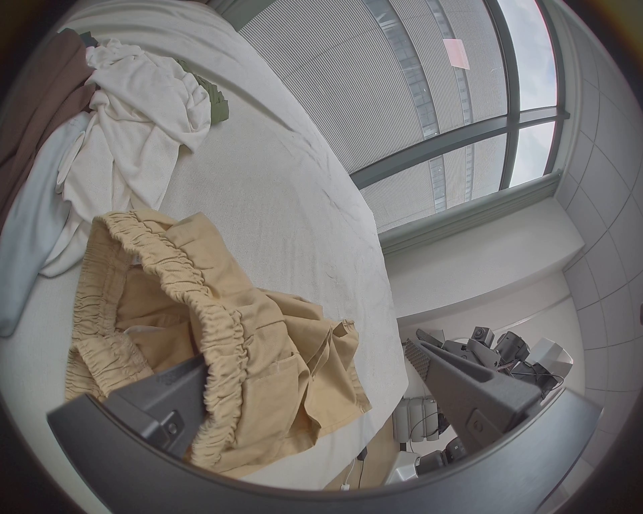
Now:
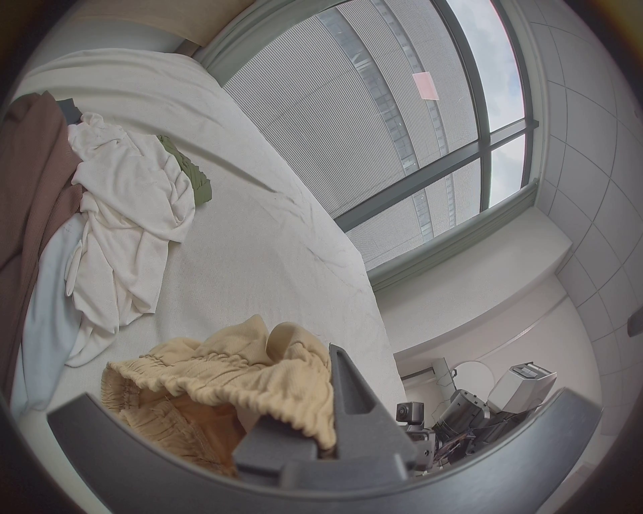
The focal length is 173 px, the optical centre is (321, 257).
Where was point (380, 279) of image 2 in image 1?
[388, 244]
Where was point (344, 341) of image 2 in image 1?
[355, 290]
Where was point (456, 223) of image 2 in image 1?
[472, 198]
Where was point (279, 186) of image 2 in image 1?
[296, 128]
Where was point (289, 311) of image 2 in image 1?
[303, 246]
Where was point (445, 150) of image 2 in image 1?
[470, 122]
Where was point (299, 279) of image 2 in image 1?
[315, 219]
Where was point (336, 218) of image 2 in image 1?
[350, 174]
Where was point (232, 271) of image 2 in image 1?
[246, 192]
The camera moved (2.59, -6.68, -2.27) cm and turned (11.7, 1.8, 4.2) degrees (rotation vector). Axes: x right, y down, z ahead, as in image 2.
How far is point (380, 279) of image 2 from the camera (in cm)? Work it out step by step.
Match in image 1: (388, 244)
Lens distortion: small
Corrected for the turn = (388, 244) rotated by (-11.7, -1.8, -4.2) degrees = (382, 275)
Shift in y = 275 - 279 = -4 px, too small to triangulate
Depth by eye ≈ 187.7 cm
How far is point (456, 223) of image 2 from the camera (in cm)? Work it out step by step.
Match in image 1: (472, 198)
Lens distortion: too large to triangulate
Depth by eye ≈ 166.6 cm
